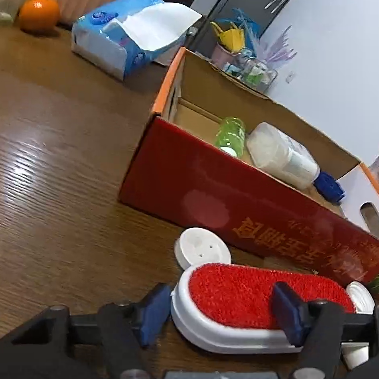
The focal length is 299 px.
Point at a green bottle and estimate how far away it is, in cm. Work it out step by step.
Location: (231, 135)
Edges: (218, 132), (244, 140)
Apparent size = √((244 − 218)² + (140 − 132)²) = 27 px
Real size ≈ 3.0 cm
Depth = focal length × real size ÷ apparent size = 299 × 3.0 ÷ 27 = 33.2 cm
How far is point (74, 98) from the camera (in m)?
0.254
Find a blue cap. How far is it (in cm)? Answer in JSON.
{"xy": [330, 185], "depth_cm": 43.0}
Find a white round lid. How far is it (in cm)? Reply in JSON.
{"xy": [203, 250], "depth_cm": 20.2}
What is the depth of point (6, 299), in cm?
11.3
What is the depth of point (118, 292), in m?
0.156
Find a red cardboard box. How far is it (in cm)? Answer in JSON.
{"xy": [255, 205], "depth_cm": 20.5}
